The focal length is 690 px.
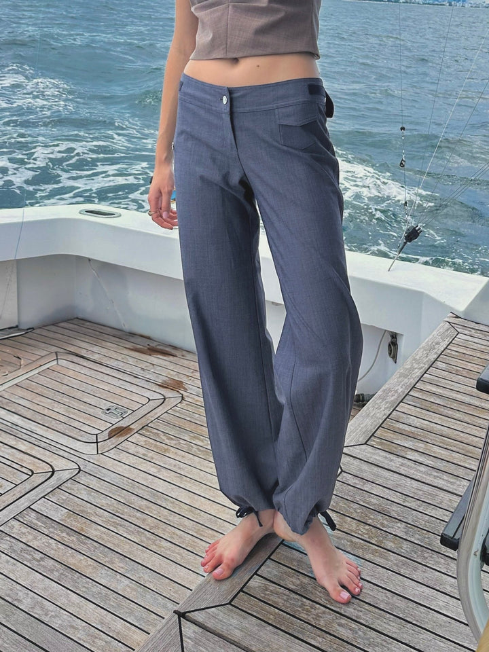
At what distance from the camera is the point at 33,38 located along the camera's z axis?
5.73 m

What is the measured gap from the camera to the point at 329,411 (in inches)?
35.7

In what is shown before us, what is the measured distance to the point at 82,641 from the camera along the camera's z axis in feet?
4.09

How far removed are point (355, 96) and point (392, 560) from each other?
881 centimetres

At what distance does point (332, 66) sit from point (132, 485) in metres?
9.12

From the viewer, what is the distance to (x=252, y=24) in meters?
0.83

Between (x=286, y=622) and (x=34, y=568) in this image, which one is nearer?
(x=286, y=622)

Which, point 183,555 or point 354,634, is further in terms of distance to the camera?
point 183,555

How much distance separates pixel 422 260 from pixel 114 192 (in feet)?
8.50

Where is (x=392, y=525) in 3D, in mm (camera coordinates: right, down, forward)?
(260, 351, 1214)

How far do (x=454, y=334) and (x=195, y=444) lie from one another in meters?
0.81

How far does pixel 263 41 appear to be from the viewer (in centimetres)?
83

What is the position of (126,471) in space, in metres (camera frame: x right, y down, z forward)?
(-0.31, 0.38, 1.82)

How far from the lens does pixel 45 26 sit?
24.5 ft

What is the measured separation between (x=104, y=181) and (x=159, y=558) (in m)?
4.75

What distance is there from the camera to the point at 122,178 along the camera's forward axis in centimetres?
599

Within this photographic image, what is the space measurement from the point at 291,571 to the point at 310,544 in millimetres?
63

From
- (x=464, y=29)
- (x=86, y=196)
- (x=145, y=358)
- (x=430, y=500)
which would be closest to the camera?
(x=430, y=500)

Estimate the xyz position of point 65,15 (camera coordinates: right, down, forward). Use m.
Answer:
(-2.14, -3.71, 8.24)

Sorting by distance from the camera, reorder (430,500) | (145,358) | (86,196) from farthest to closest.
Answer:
(86,196) → (145,358) → (430,500)

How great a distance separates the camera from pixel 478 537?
55 centimetres

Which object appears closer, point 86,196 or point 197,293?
point 197,293

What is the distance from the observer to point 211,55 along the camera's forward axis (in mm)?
866
